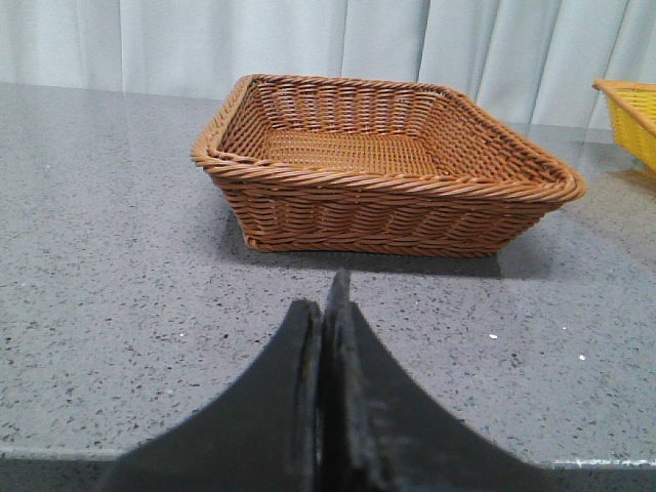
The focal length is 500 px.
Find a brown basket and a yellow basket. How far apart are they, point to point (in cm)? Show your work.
Brown basket: pixel (288, 169), depth ≈ 27.4 cm
Yellow basket: pixel (631, 127), depth ≈ 54.8 cm
Difference in the image plane ≈ 35.7 cm
Depth difference = 54.8 - 27.4 = 27.4 cm
Total distance = sqrt(difference in the image plane^2 + depth difference^2) = sqrt(35.7^2 + 27.4^2) = 45.0 cm
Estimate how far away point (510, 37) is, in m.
0.735
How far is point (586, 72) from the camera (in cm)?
75.9
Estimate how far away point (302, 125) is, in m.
0.578
